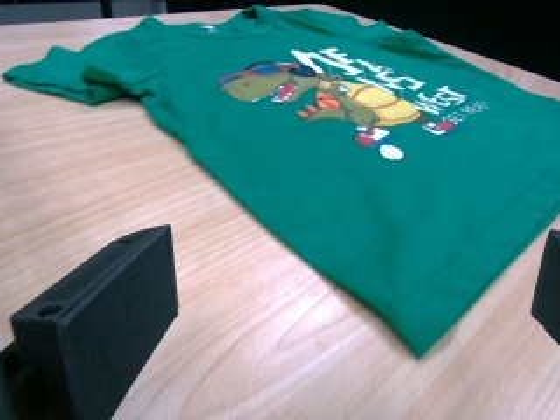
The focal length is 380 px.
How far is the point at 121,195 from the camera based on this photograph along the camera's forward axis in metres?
0.208

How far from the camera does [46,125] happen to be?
26.3 cm

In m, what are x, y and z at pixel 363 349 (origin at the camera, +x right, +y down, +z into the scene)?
(0.032, 0.053, 0.142)

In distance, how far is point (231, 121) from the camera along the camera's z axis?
0.910 feet

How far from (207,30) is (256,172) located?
304 mm

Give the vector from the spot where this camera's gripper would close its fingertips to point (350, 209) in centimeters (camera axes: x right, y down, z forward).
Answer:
(1.9, -0.7, 9.6)

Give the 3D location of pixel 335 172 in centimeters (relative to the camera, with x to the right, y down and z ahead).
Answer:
(3.5, -2.3, 23.4)

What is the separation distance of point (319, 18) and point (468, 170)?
0.375m

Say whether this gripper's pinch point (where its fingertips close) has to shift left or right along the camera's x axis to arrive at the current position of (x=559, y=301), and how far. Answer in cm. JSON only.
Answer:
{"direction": "right", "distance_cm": 4.2}

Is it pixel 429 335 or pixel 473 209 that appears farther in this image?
pixel 473 209

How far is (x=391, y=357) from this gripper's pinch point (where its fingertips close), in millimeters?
60

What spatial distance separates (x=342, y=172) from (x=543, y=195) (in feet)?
0.428

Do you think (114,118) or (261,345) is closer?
(261,345)

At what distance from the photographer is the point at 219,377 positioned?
132mm

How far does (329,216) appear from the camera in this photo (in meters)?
0.202

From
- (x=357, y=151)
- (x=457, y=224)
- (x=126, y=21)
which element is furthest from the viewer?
(x=126, y=21)

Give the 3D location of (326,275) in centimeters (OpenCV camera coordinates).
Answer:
(2.1, 2.9, 16.9)

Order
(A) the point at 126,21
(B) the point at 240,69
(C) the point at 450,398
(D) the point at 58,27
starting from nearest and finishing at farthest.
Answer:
(C) the point at 450,398
(B) the point at 240,69
(D) the point at 58,27
(A) the point at 126,21

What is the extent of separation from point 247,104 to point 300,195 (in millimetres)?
122

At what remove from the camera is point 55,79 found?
314mm

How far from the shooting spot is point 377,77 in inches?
14.65

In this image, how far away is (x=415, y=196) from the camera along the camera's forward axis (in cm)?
21.9

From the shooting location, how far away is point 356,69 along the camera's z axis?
0.390 m

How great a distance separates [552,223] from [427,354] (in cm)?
13.1

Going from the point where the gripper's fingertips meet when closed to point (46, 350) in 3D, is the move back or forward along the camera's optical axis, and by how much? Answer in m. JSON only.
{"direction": "back", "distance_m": 0.053}

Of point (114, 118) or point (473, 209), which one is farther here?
point (114, 118)

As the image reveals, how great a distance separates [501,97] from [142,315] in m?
0.396
